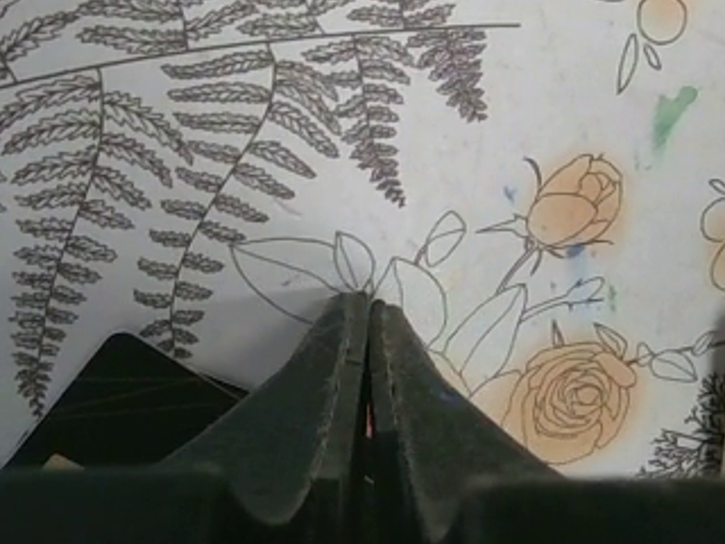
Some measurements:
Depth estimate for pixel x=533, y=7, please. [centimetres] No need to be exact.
about 14 centimeters
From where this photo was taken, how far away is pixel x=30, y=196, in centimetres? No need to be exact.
about 13 centimeters
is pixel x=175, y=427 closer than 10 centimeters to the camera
nope
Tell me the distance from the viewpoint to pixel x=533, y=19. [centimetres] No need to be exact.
about 14 centimeters
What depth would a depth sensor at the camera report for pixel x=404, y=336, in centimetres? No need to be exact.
about 12 centimeters
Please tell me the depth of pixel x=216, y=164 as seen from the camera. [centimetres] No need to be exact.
about 14 centimeters
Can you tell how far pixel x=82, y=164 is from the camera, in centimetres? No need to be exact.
about 13 centimeters
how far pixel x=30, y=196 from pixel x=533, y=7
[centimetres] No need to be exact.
about 8 centimeters
